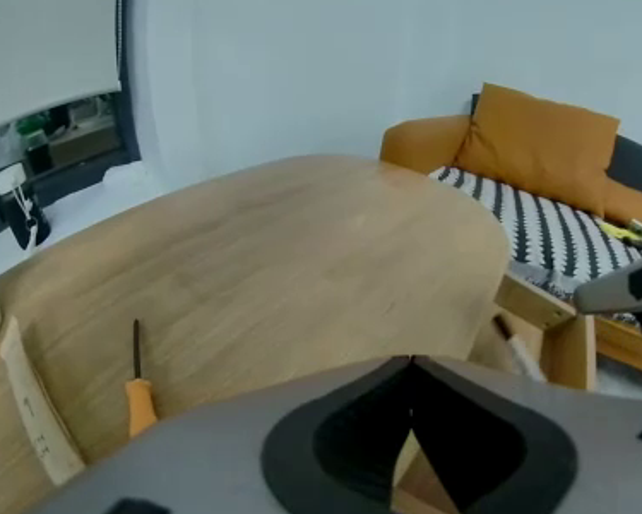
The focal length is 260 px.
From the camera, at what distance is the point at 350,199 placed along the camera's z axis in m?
0.42

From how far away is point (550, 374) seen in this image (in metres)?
0.26

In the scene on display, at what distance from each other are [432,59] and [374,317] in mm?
1173

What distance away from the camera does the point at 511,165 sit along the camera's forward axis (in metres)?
0.62

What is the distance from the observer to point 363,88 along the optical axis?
2.605ft

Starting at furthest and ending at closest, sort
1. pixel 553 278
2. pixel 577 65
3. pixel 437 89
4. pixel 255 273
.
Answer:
pixel 437 89 > pixel 577 65 > pixel 553 278 > pixel 255 273

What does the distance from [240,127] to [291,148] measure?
0.17 m

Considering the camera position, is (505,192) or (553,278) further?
(505,192)

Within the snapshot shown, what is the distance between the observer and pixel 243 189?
1.483ft

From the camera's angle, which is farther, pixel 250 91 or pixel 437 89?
pixel 437 89

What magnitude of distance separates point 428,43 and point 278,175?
973mm

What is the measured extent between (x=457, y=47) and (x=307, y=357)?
1217 millimetres

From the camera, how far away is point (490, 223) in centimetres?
35.6

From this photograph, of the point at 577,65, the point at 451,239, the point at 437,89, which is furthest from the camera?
the point at 437,89

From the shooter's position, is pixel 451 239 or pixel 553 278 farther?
pixel 553 278

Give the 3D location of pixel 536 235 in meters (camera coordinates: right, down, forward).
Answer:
(0.474, -0.038, 0.442)

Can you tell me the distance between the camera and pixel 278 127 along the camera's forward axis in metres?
0.66

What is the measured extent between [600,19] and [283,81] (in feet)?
3.74

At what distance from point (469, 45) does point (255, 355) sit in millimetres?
1230

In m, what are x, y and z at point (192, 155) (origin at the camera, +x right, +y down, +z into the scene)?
(-0.291, -0.212, 0.551)

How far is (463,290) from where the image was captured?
253mm

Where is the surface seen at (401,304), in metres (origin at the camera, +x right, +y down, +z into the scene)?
(0.078, 0.048, 0.248)

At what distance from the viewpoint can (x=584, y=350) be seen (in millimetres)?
211
